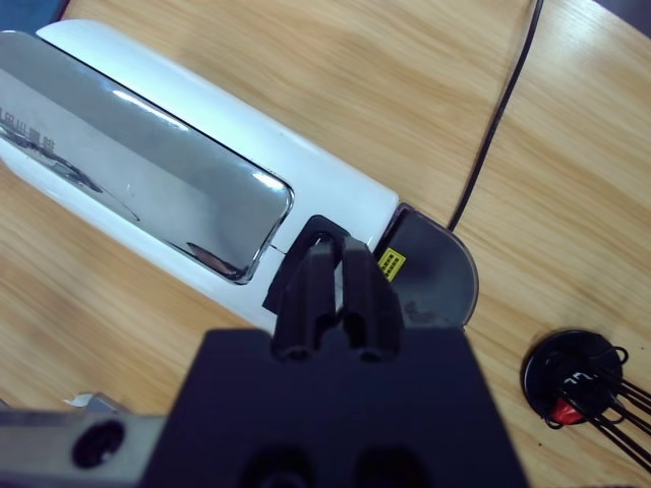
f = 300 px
the spot at (469,160) distance from viewpoint - 333 mm.
depth of the spot at (210,46) - 345 mm.
the spot at (629,344) observed depth - 336 mm.
proximity winner the spot at (575,381) vs the spot at (82,281) - The spot at (575,381).
the spot at (620,288) camera range - 332 mm.
